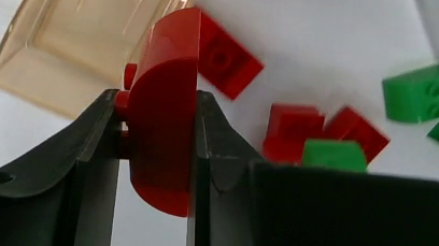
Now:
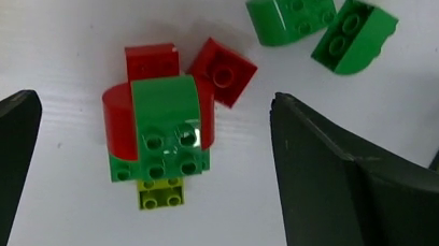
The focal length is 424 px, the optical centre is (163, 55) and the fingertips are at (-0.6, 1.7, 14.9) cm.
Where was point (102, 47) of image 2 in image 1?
[254, 100]
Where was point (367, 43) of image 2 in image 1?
out of view
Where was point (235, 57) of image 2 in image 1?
[370, 128]
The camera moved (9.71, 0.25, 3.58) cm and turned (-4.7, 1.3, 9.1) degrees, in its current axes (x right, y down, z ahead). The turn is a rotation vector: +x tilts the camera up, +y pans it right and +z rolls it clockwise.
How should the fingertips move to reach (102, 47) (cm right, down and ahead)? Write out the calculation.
Match in image 1: (254, 100)
Lens distortion: small
With the camera's turn undone = (254, 100) rotated by (4.7, -1.3, -9.1) degrees = (247, 51)
Shift in x = 247 - 102 = 145 px
Pixels from centre = 247 - 163 = 84 px
Depth = (focal length * move right - pixels from centre * move ahead) / shift = (424 * 9.71 - 84 * 3.58) / 145 = (4117.04 - 300.72) / 145 = 3816.32 / 145 = 26.3 cm
Right of the camera = (x - centre x) * depth / focal length = (102 - 163) * 26.3 / 424 = -3.8 cm
Down from the camera = (y - centre y) * depth / focal length = (47 - 55) * 26.3 / 424 = -0.5 cm
Offset = (right, down, depth) - fingertips = (-3.8, -0.5, 26.3) - (-0.6, 1.7, 14.9) = (-3.2, -2.2, 11.4) cm
Between the fingers? no
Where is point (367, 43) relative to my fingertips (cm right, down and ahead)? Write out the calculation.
Match in image 1: out of view, so can't triangulate
Depth by eye ≈ 25.7 cm
Right of the camera = (x - centre x) * depth / focal length = (367 - 163) * 25.7 / 424 = 12.4 cm
Down from the camera = (y - centre y) * depth / focal length = (43 - 55) * 25.7 / 424 = -0.7 cm
Offset = (right, down, depth) - fingertips = (12.4, -0.7, 25.7) - (-0.6, 1.7, 14.9) = (13.0, -2.4, 10.8) cm
Between the fingers? no
